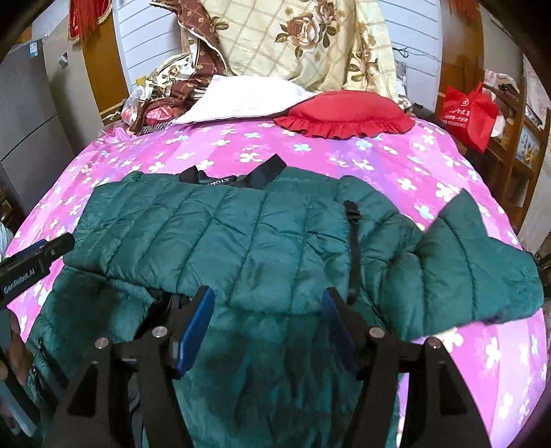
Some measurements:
Is the spot at (x=413, y=301) farther from the camera than the spot at (x=110, y=260), or is it the other way around? spot at (x=110, y=260)
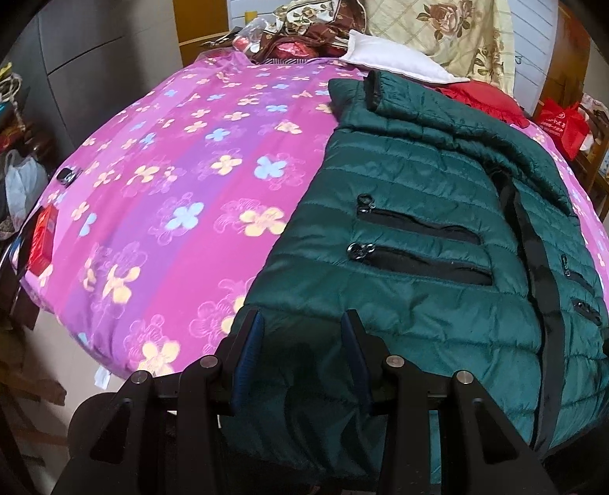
Is the spot at (x=215, y=367) farther from the camera than the spot at (x=310, y=266), or is it the other way around? spot at (x=310, y=266)
